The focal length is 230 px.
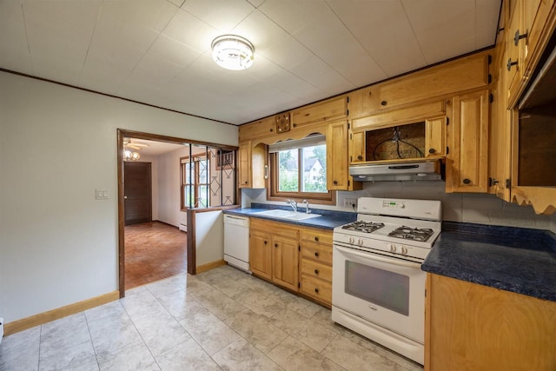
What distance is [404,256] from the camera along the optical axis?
170 centimetres

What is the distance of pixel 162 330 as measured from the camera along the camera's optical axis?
6.73 ft

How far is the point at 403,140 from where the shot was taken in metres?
2.33

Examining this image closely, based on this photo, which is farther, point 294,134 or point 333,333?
point 294,134

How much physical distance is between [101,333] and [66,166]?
1.65 meters

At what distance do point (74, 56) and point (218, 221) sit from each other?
2.51m

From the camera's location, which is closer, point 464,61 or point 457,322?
point 457,322

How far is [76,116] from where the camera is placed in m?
2.36

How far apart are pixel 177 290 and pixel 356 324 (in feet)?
6.92

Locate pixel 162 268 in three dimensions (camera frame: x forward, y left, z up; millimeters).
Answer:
(3535, 1821, -1296)

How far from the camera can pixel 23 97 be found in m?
2.07

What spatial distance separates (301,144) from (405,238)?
195cm

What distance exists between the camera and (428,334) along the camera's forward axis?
4.24 ft

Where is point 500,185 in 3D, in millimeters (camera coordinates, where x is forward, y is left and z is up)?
(1408, -1394, 0)

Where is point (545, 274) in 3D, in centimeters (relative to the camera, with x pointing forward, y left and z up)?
(113, -134, -45)

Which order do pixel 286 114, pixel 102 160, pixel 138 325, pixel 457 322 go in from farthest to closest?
1. pixel 286 114
2. pixel 102 160
3. pixel 138 325
4. pixel 457 322

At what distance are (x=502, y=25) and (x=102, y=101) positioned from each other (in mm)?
3493

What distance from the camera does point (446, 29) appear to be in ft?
4.94

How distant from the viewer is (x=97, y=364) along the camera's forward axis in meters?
1.68

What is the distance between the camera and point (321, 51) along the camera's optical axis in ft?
5.74

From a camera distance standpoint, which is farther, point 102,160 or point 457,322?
point 102,160

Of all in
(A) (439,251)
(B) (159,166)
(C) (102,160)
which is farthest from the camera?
(B) (159,166)

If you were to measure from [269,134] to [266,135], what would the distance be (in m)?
0.08
